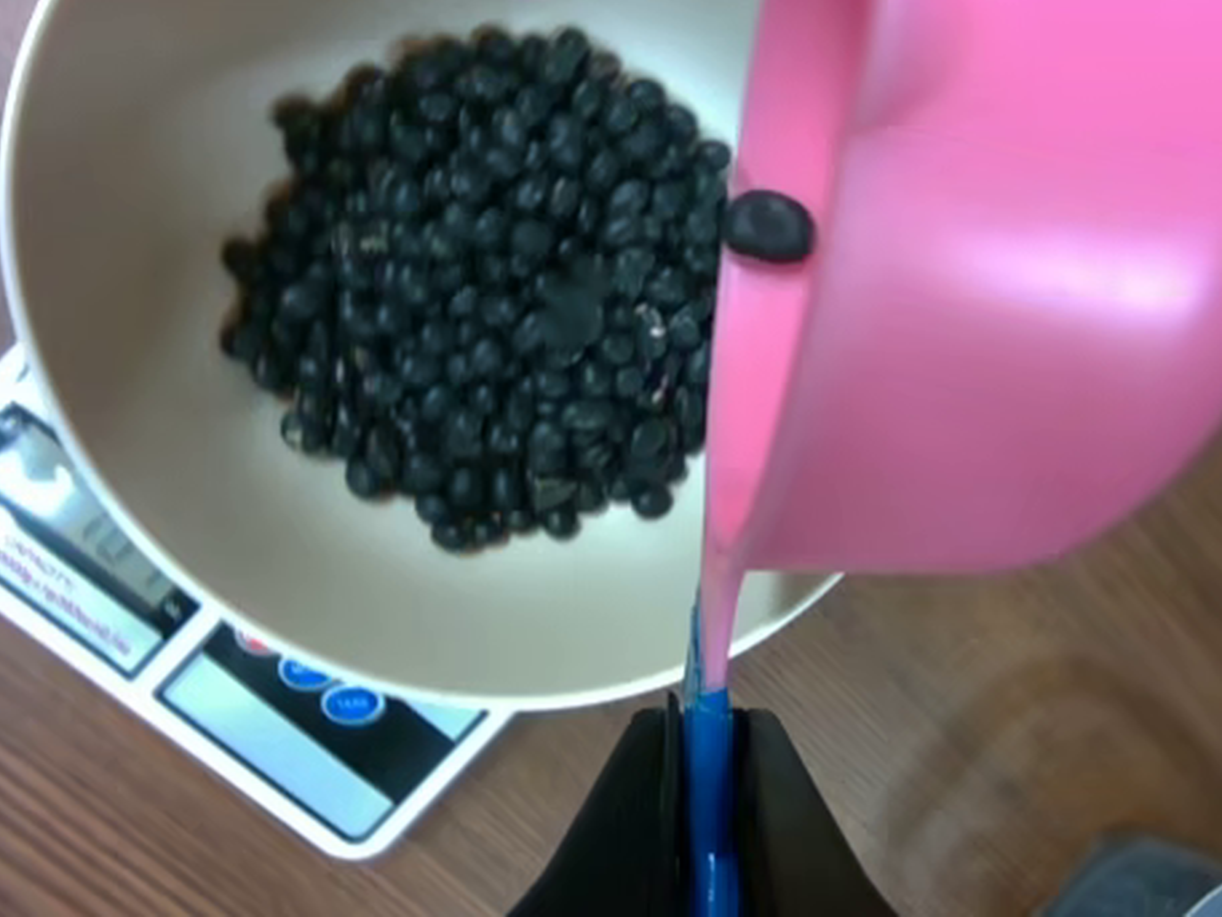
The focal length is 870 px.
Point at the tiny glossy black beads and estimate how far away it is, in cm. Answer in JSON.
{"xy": [479, 306], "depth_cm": 19.8}
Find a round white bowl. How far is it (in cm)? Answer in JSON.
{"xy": [129, 343], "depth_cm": 15.8}
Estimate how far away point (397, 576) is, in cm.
18.6
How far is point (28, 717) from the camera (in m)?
0.228
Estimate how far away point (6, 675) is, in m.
0.227
